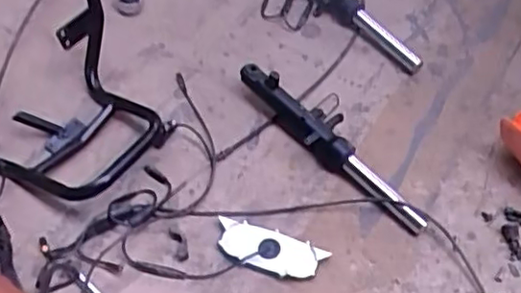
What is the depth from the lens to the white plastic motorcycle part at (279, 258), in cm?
83.2
